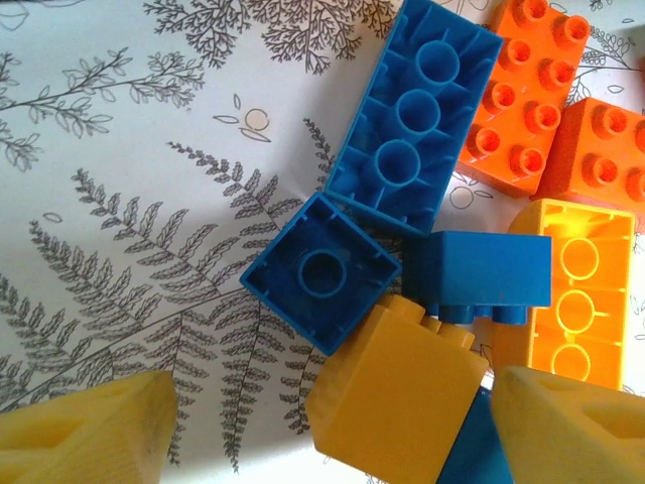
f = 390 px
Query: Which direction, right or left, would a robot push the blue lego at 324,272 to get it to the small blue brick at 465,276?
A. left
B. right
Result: B
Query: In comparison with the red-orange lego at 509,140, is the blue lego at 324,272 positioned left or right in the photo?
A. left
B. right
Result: A
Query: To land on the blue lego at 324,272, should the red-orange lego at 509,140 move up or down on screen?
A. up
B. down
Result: B
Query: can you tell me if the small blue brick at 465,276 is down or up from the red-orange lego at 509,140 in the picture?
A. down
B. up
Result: A
